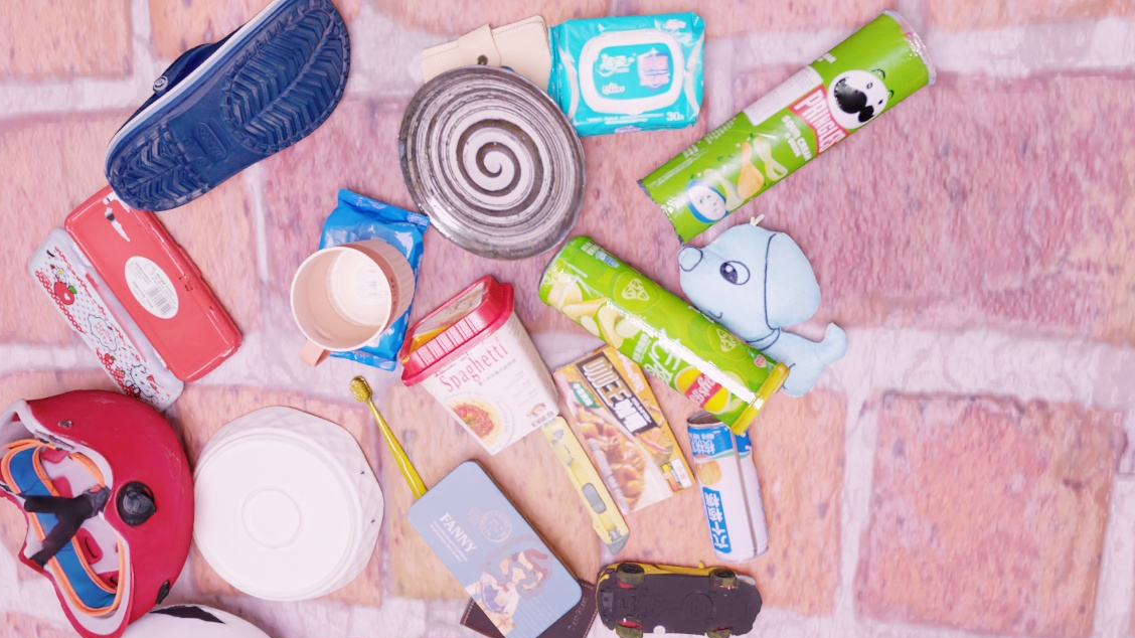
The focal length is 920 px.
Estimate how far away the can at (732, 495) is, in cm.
84.1
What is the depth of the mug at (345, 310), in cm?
78.0
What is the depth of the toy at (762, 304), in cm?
80.5
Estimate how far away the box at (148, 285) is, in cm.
90.2
